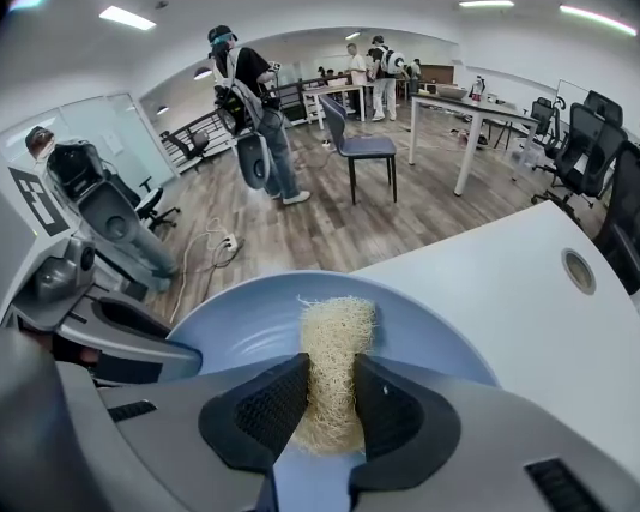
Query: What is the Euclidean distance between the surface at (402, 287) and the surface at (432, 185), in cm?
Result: Around 179.8 cm
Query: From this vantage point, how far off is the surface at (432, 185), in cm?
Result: Around 147.9 cm
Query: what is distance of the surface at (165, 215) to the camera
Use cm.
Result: Around 221.3 cm
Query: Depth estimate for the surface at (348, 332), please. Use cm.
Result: Around 10.1 cm
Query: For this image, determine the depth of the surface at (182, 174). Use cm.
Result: Around 385.0 cm
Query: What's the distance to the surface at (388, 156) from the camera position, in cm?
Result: Around 110.8 cm
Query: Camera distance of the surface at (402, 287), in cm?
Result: Around 14.1 cm
